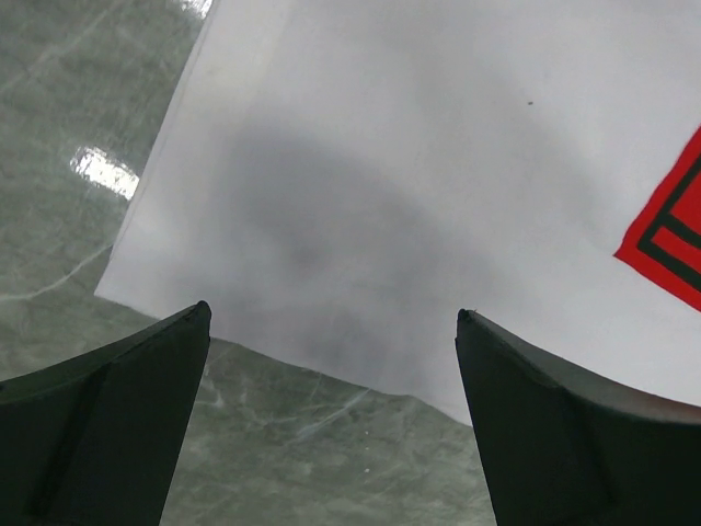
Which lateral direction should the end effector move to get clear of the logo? Left
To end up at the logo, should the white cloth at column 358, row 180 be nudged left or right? Right
